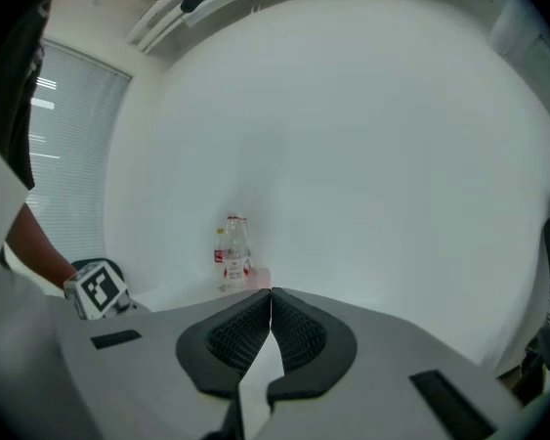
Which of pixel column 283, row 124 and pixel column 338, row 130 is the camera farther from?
pixel column 283, row 124
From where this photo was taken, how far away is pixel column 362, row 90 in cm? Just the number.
36.3
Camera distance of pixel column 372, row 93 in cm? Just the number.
35.3
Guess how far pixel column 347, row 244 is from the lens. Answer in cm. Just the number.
41.2
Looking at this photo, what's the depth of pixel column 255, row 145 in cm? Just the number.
50.5
